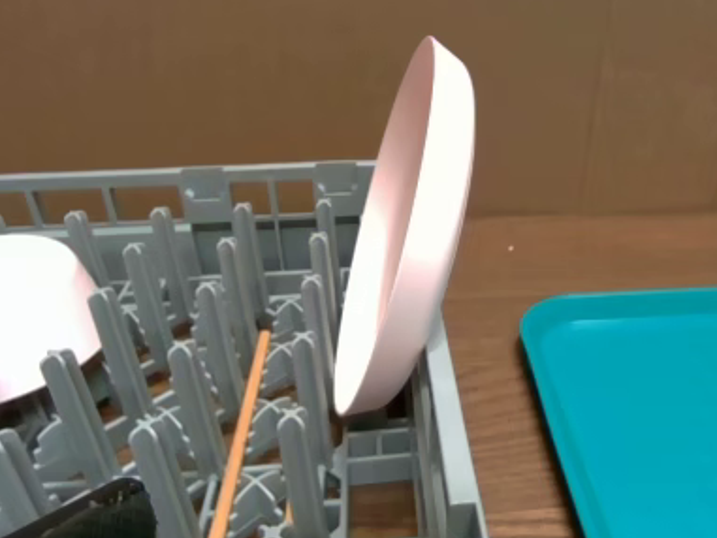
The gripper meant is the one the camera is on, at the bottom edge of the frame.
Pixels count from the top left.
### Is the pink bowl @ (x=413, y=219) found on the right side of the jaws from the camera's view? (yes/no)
no

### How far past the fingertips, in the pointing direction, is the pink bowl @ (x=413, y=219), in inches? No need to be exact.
5

